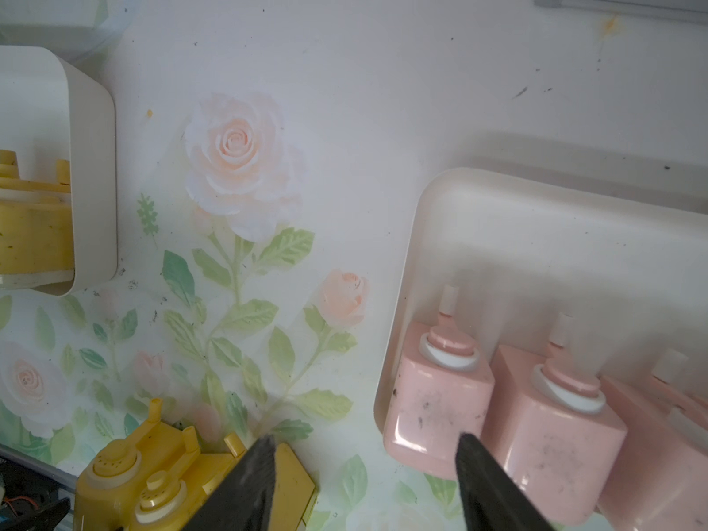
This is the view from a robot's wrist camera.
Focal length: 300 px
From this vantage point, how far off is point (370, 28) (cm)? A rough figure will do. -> about 22 cm
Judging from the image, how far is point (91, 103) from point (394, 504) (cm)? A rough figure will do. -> about 42 cm
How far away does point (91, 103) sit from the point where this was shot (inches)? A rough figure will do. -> about 10 in
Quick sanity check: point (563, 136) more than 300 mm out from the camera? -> no
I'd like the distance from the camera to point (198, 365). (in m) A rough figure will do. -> about 0.30 m
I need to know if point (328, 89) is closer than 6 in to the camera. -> no
